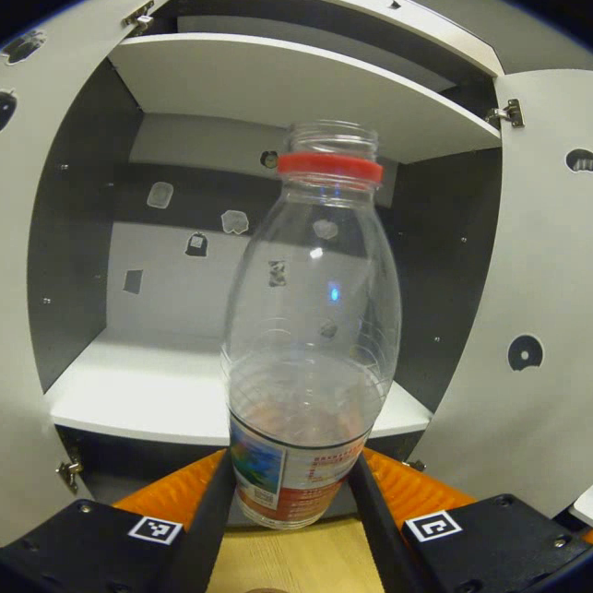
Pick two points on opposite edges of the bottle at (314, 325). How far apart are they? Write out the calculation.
True size ≈ 5.3 cm
Edge pixels: (226, 314), (399, 336)
Size in pixels = sqrt((399 - 226)^2 + (336 - 314)^2) = 174 px
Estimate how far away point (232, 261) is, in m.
0.492
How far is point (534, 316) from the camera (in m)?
0.222
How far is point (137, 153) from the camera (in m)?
0.388
